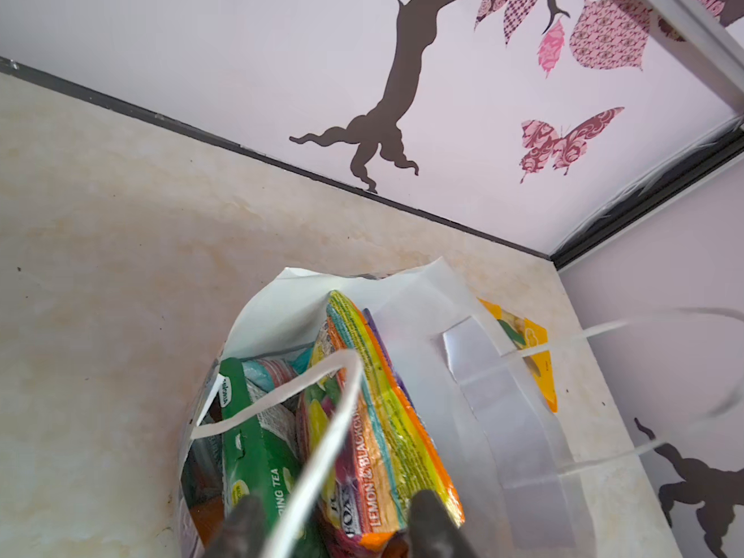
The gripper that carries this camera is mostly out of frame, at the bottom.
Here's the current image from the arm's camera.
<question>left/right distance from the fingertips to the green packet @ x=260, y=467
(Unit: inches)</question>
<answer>1.6 inches left</answer>
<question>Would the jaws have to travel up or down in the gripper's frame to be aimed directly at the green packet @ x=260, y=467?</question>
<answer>down</answer>
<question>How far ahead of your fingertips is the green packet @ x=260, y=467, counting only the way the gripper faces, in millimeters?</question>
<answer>97 millimeters</answer>
